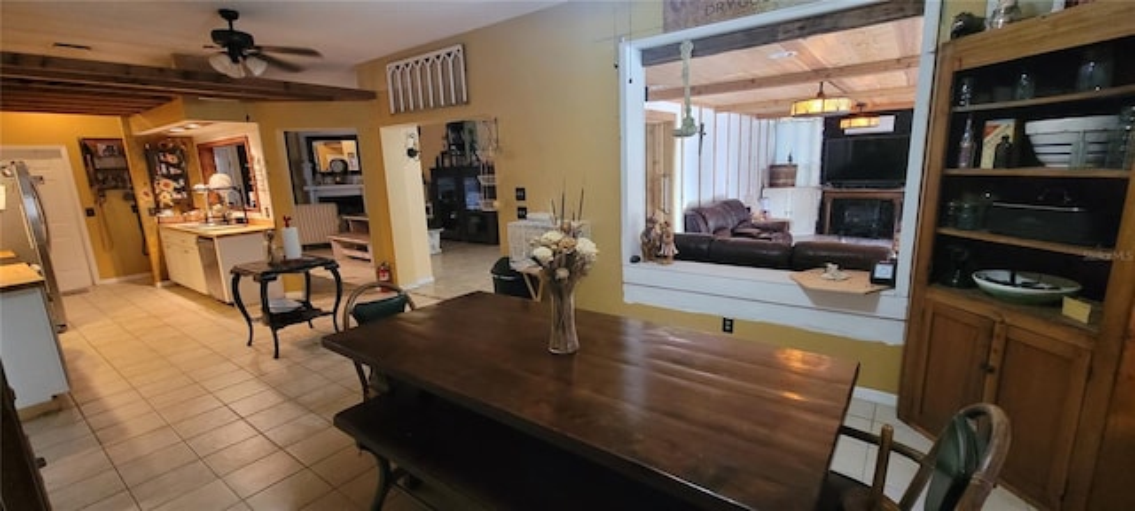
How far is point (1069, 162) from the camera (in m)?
1.814
